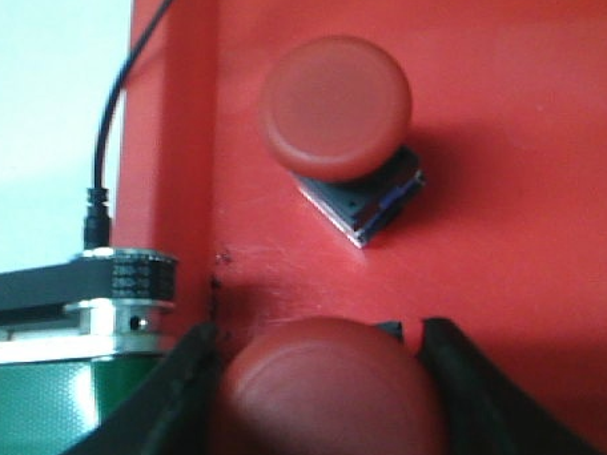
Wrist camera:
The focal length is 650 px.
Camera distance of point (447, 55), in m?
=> 0.243 m.
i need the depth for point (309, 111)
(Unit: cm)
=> 16.2 cm.
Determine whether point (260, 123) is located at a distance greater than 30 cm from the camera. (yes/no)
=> No.
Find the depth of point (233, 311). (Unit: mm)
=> 225 mm.
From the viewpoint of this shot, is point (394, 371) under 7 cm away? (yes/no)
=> No.
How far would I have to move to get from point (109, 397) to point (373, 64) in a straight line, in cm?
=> 10.2 cm.
